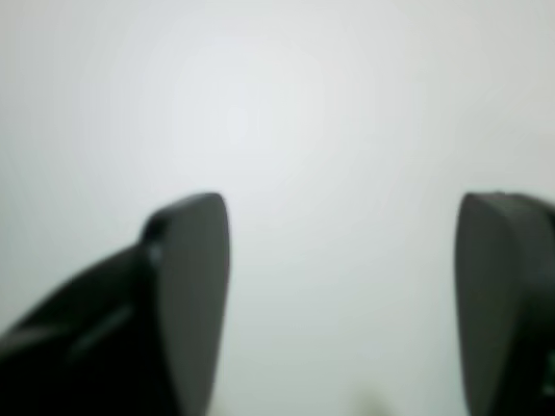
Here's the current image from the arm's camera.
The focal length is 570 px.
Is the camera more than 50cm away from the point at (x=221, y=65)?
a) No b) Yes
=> a
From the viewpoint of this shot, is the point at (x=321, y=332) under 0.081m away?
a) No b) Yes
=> a
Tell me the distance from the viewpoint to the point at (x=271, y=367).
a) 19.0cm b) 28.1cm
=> a
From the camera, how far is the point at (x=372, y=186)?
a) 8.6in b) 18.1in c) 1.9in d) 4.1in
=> a
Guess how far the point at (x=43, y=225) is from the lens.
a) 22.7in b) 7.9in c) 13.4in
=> b
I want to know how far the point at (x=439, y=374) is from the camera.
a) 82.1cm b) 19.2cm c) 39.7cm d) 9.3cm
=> b
